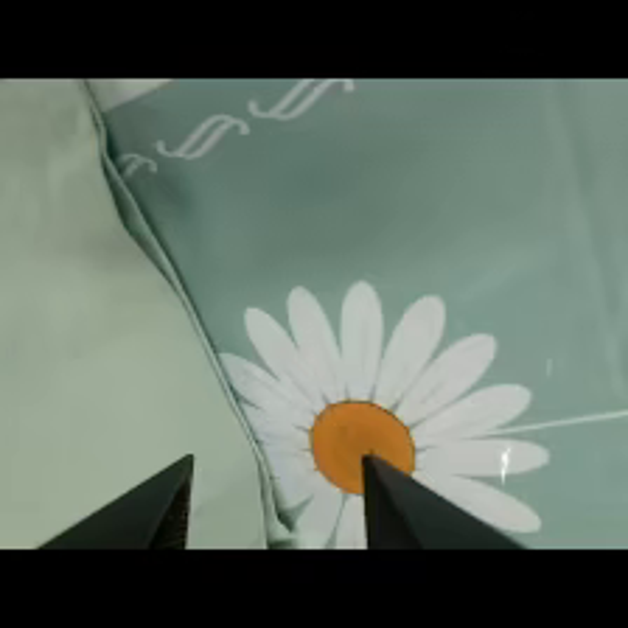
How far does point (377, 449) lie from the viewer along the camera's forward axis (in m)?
0.244

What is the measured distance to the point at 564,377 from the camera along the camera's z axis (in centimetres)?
21.4

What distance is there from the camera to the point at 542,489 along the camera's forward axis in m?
0.229

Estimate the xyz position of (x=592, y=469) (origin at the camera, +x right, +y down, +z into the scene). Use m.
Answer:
(0.110, 0.042, 0.222)

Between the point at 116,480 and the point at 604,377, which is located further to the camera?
the point at 116,480

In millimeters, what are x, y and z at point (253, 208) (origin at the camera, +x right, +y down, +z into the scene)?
(-7, -49, 224)

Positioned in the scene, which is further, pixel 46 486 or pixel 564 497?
pixel 46 486

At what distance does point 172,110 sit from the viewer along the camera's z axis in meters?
0.218

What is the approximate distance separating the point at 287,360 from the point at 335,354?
0.019m

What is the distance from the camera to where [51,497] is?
309 millimetres

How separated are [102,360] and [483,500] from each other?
16.0 centimetres

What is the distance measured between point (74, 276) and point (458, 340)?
0.494 ft

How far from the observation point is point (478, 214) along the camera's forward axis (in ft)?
0.666

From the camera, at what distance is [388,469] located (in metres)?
0.182

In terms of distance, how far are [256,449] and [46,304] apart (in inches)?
4.17

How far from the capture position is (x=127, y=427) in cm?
27.6

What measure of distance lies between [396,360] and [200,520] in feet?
0.386

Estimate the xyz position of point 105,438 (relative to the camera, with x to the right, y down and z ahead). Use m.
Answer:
(-0.074, 0.040, 0.282)

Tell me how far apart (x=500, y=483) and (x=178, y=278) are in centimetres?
14.1

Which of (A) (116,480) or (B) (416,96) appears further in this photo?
(A) (116,480)

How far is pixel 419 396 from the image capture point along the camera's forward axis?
232 millimetres
